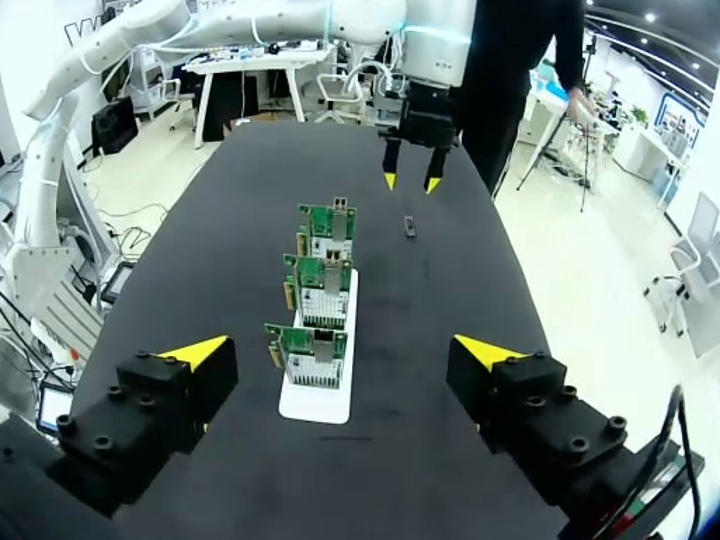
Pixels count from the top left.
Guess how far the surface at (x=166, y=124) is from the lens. 2.52 metres
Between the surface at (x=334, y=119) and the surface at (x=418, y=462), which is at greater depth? the surface at (x=334, y=119)
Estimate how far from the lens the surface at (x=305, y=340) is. 0.23 metres
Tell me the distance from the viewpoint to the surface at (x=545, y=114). 2.33 metres
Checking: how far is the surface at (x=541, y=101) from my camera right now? 1.78 metres
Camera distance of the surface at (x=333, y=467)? 0.27 metres
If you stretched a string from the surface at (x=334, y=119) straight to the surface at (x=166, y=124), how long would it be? 1.98 metres
